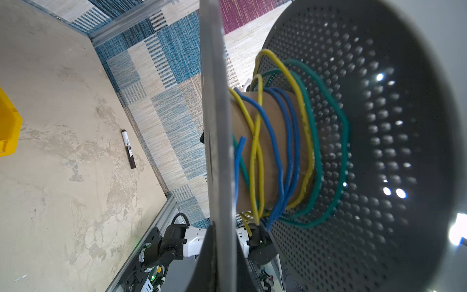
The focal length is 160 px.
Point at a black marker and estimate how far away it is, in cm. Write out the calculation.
Location: (129, 149)
Edges: (123, 129), (133, 168)
Size in the image = √((133 − 123)² + (168 − 129)²) = 40 px
True size ≈ 14.7 cm
Distance from the camera = focal length × true size / size in the image = 160 × 14.7 / 40 = 58.8 cm
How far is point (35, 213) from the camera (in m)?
0.314
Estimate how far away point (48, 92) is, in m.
0.421
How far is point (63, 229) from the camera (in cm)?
34.6
